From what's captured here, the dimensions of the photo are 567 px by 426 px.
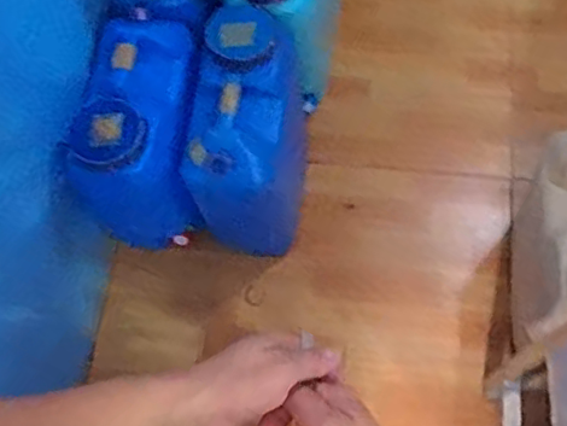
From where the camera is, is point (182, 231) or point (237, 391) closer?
point (237, 391)

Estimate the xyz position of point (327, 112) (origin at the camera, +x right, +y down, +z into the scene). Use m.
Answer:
(0.110, -0.244, 1.655)

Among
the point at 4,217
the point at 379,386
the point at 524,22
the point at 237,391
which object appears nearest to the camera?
the point at 237,391

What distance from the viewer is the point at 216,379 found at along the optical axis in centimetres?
44.3

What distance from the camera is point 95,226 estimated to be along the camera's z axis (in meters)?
1.20

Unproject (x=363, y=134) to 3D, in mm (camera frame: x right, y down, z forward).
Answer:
(196, -190, 1638)

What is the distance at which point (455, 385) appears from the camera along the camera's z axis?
137.2 centimetres

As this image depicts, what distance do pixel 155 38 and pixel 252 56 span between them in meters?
0.18

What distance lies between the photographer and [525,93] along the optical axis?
1671 mm

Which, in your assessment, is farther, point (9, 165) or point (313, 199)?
point (313, 199)

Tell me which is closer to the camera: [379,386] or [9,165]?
[9,165]

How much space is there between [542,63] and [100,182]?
3.685 ft

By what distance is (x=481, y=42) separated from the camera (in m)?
1.70

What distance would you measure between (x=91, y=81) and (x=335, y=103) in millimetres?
657

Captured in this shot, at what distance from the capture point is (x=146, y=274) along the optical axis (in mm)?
1417

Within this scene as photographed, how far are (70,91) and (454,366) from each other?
89.3 cm

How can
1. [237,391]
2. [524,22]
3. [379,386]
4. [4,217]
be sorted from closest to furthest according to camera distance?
[237,391] < [4,217] < [379,386] < [524,22]

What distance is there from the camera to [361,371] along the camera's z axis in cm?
142.5

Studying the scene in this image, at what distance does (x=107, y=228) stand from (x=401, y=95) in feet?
2.81

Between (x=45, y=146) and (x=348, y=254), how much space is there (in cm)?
68.4

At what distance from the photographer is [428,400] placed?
4.525ft

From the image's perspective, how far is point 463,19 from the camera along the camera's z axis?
1.71 m

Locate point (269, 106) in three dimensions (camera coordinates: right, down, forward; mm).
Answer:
(-22, -188, 1209)
